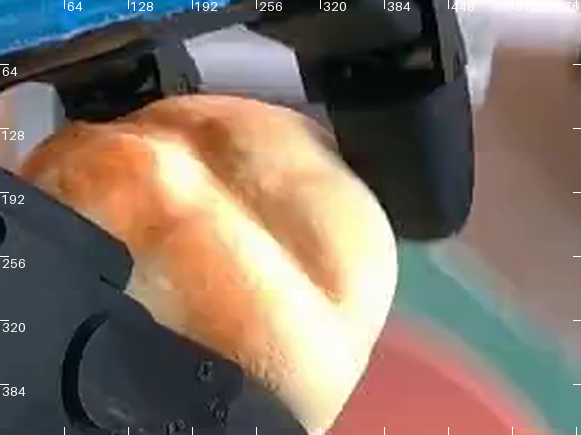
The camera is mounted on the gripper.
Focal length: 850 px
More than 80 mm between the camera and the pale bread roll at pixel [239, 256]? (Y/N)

Y

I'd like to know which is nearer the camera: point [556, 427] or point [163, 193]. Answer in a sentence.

Between point [163, 193] and point [556, 427], the nearer to the camera turns out to be point [163, 193].

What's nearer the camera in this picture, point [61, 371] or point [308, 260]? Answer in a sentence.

Between point [61, 371] and point [308, 260], the one closer to the camera is point [61, 371].

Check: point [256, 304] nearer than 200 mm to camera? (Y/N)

Y

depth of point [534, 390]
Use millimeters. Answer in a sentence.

From where the picture was taken, point [534, 390] is about 436 mm away.

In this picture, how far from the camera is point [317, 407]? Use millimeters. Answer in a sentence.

From where the picture was taken, point [317, 407] is about 129 mm away.

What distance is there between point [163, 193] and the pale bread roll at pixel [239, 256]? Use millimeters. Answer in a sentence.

In the real scene, point [163, 193] and the pale bread roll at pixel [239, 256] are separated by 14 mm, point to point.

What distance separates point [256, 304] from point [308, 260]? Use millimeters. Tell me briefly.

The estimated distance from point [308, 260] to point [256, 304] is 14 mm.

